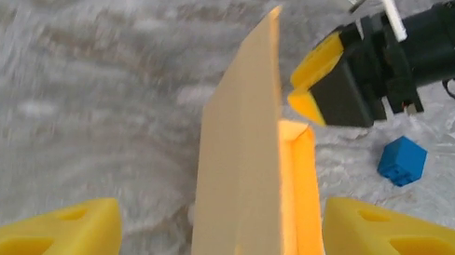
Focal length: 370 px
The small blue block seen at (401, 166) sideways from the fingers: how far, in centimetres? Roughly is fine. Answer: right by 19
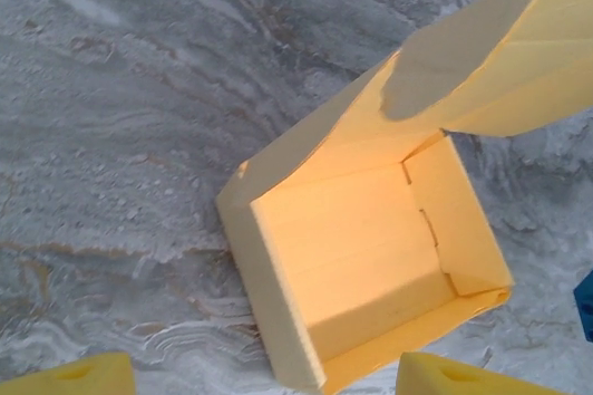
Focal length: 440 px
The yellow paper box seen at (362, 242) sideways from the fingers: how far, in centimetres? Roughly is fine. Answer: right by 6
